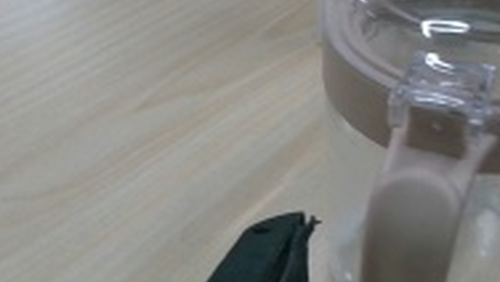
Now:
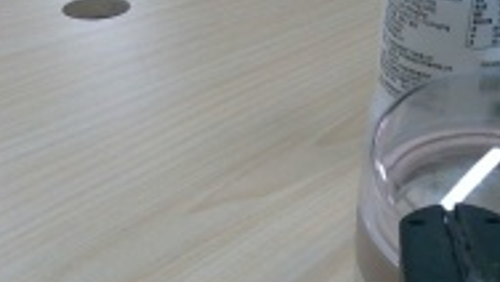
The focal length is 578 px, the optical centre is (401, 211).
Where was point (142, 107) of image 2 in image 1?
[66, 11]
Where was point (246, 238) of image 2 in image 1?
[200, 131]
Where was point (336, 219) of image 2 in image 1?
[295, 107]
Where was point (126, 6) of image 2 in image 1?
out of view
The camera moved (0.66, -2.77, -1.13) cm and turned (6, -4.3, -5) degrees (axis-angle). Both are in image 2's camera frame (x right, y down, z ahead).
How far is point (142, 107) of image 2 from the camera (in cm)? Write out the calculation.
Same point in image 1: (66, 11)
Lens distortion: small
Corrected for the turn = (66, 11) rotated by (-6, 4.3, 5) degrees = (146, 58)
Parallax in y = 58 - 107 = -49 px
Pixels from centre = 58 - 211 = -153 px
Depth = (focal length * move down - pixels from centre * move ahead) / parallax = (578 * (-2.77) - (-153) * (-1.13)) / (-49) = (-1601.06 - 172.89) / (-49) = -1773.95 / (-49) = 36.2 cm
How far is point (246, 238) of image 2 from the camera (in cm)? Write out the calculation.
Same point in image 1: (200, 131)
Lens distortion: small
Corrected for the turn = (200, 131) rotated by (-6, 4.3, 5) degrees = (254, 178)
Parallax in y = 178 - 238 = -60 px
Pixels from centre = 178 - 211 = -33 px
Depth = (focal length * move down - pixels from centre * move ahead) / parallax = (578 * (-2.77) - (-33) * (-1.13)) / (-60) = (-1601.06 - 37.29) / (-60) = -1638.35 / (-60) = 27.3 cm
